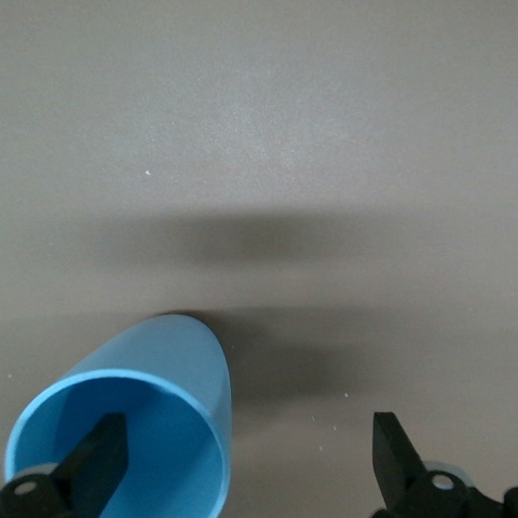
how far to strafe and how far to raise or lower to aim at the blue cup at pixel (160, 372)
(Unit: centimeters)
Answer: 3.1 centimeters to the left and 2.5 centimeters up
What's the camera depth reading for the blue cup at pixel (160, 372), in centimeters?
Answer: 14.8 centimeters
